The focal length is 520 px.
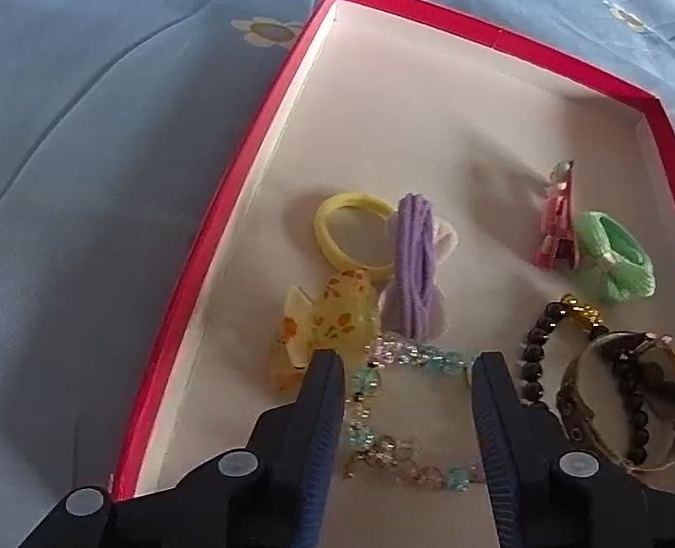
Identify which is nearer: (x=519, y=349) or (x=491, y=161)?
(x=519, y=349)

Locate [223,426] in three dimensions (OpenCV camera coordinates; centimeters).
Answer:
(-3.5, 4.6, 15.0)

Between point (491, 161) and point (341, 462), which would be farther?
point (491, 161)

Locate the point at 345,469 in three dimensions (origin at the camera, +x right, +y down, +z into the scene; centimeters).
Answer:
(0.1, 5.8, 14.8)

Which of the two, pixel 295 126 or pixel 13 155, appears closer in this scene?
pixel 13 155

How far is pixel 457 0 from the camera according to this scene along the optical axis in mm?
302

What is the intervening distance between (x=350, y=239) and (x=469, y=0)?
213 mm

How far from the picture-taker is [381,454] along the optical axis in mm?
148

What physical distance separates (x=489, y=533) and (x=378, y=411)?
0.175 ft

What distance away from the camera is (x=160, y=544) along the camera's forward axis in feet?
0.228

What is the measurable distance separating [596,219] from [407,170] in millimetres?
92

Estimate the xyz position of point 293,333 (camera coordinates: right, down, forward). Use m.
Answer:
(-0.012, 0.016, 0.143)

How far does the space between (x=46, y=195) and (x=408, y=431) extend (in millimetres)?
151

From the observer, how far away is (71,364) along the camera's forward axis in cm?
14.6

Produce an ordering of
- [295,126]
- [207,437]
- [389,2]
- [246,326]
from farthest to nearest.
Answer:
[389,2]
[295,126]
[246,326]
[207,437]

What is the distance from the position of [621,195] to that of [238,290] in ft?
0.652

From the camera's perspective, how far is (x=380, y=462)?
0.148m

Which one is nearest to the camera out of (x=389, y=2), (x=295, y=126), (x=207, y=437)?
(x=207, y=437)

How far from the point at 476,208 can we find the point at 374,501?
0.428ft

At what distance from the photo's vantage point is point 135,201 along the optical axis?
179 millimetres

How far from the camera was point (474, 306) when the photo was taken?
0.190 m

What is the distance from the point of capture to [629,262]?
19.3cm

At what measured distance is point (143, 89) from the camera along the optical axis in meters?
0.206
